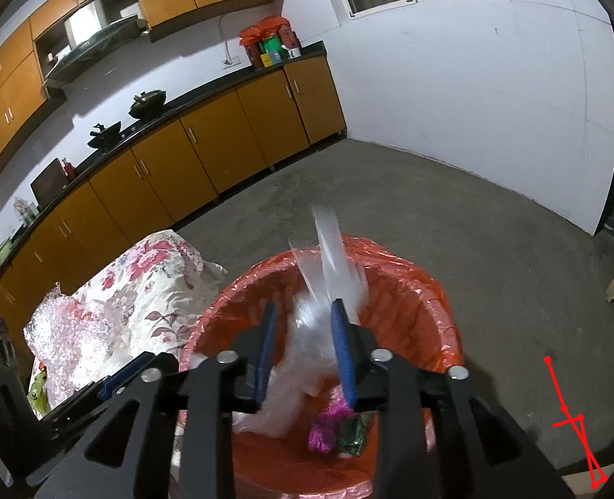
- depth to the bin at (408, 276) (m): 0.25
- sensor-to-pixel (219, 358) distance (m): 0.07
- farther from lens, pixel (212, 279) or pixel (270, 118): pixel (270, 118)
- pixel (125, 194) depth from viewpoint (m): 1.38
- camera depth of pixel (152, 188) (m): 1.46
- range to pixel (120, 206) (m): 1.39
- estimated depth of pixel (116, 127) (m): 1.31
